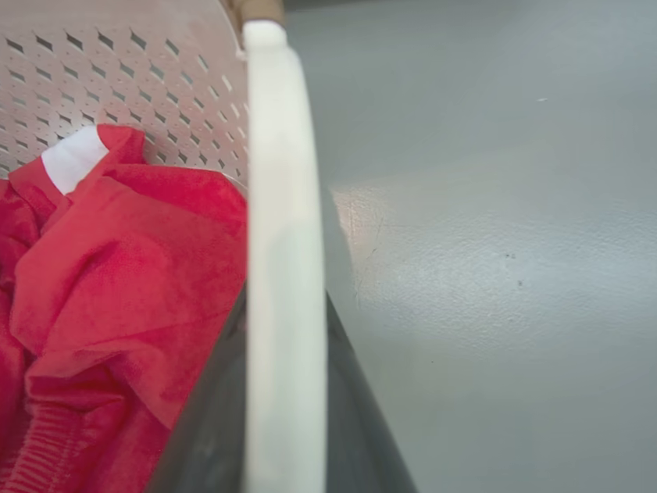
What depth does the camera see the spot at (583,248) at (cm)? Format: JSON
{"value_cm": 19.0}

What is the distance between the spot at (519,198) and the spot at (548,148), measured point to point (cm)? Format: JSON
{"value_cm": 2.8}

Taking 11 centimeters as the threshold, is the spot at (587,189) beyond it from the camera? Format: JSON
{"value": true}

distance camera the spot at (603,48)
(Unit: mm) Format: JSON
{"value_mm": 204}

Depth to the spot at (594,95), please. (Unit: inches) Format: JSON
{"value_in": 7.9}

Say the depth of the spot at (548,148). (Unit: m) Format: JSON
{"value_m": 0.198}

